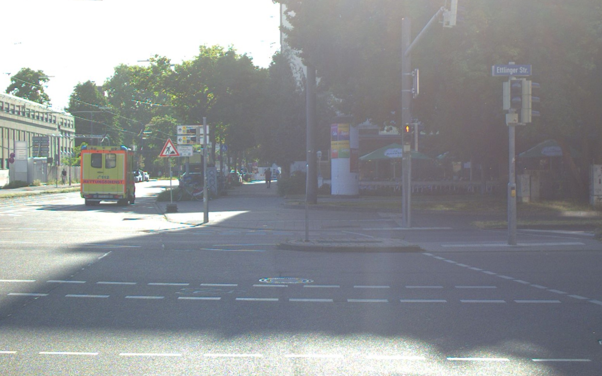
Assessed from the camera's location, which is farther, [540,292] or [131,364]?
[540,292]

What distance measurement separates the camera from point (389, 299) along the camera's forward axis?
54.9 feet

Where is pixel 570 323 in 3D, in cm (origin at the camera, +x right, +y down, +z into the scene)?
(290, 145, 1438)

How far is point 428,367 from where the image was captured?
36.3ft

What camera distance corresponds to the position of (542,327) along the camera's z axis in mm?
14110

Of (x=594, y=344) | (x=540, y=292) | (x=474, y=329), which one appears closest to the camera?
(x=594, y=344)

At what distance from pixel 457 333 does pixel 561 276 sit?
6.73m

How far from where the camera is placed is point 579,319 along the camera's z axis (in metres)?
14.7

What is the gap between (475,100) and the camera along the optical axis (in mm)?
45047

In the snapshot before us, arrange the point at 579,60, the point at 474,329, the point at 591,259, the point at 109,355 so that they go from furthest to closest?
the point at 579,60 → the point at 591,259 → the point at 474,329 → the point at 109,355

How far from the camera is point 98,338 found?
12.5m

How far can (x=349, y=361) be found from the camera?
11308mm

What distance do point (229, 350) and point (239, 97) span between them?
64.6 metres

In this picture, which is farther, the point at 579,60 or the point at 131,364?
the point at 579,60

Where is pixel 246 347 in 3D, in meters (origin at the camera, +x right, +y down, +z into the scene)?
(-0.49, 1.43, 12.07)

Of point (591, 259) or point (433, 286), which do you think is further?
point (591, 259)

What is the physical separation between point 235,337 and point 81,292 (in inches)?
184

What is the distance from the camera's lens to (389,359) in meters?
11.6

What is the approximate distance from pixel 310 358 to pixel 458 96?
33984 mm

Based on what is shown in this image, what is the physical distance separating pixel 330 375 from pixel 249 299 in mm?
5937

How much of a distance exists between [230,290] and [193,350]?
582 centimetres

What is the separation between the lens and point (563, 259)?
22.6 meters

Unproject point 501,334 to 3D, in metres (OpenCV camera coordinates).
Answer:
(2.02, 1.46, 13.45)
